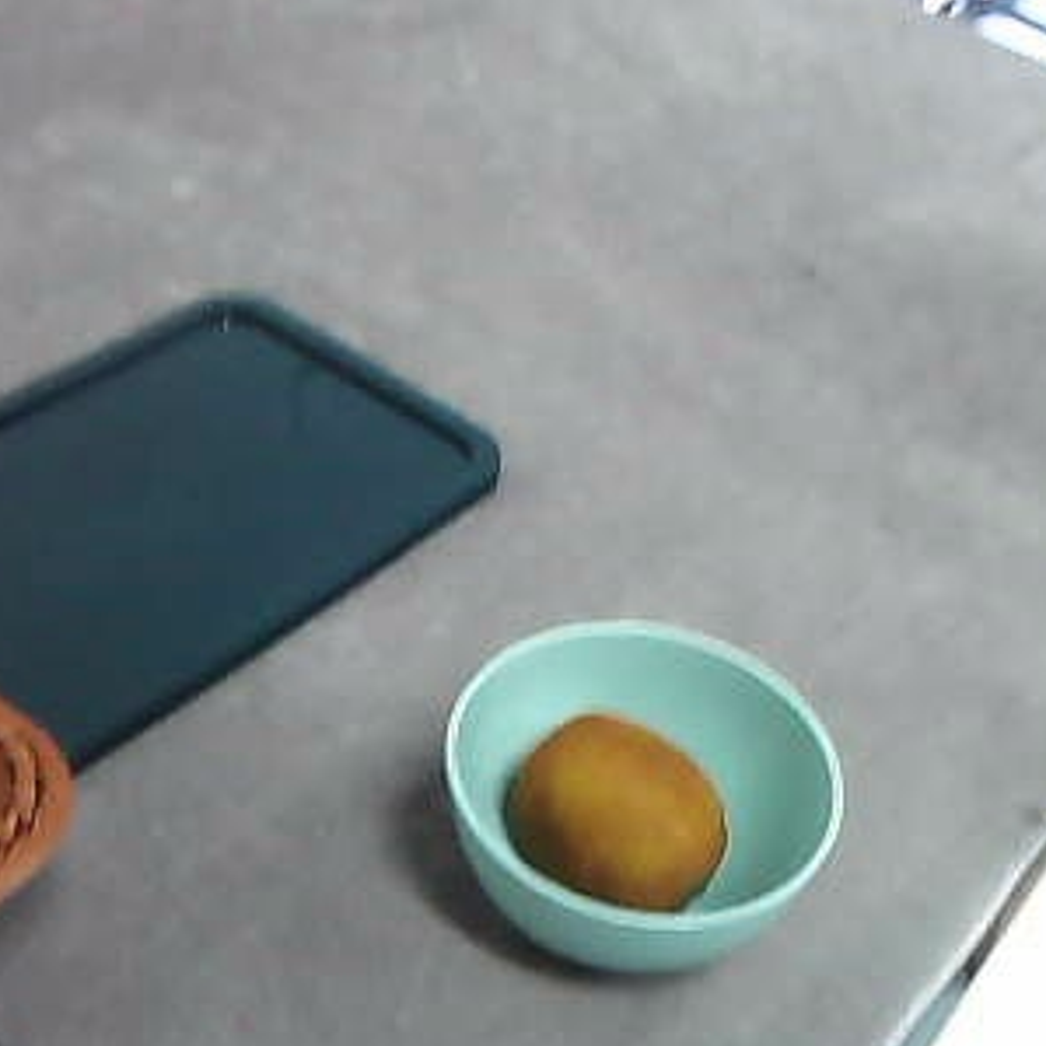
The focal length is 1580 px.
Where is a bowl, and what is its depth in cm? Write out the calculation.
Pixel: (704, 694)
Opposite edges: (449, 795), (841, 795)
Apparent size = 841 - 449 = 392 px
True size: about 11.9 cm
Depth = focal length * true size / apparent size = 1580 * 11.9 / 392 = 48.0 cm
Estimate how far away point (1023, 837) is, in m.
0.55
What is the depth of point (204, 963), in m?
0.46
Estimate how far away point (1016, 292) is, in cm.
82.4
